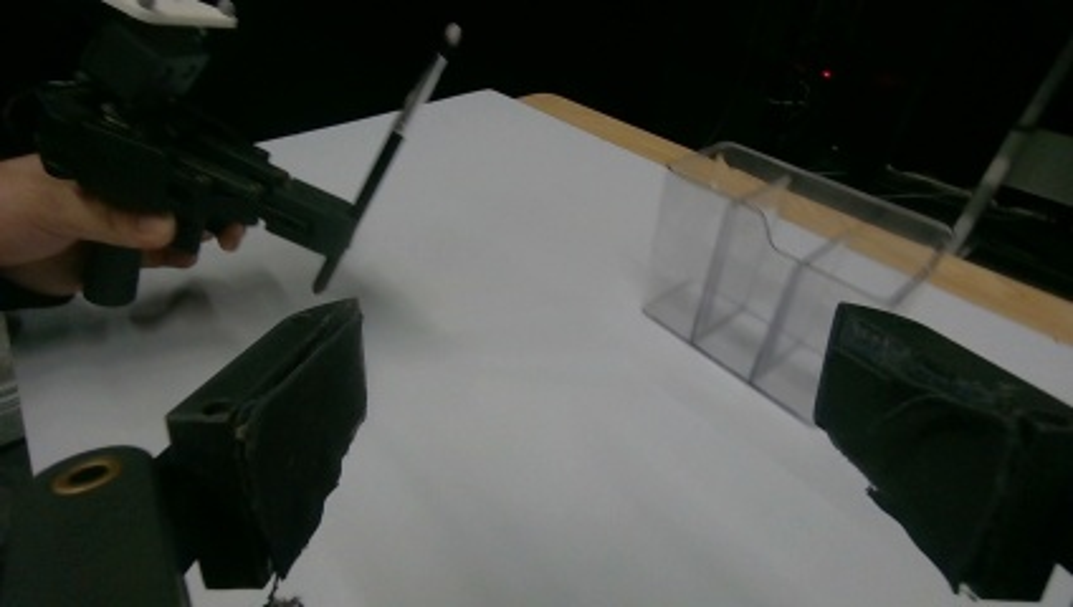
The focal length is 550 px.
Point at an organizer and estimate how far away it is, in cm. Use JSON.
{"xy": [775, 264], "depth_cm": 26.7}
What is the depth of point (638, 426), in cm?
28.6
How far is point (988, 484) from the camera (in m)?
0.063
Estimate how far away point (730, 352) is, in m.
0.313
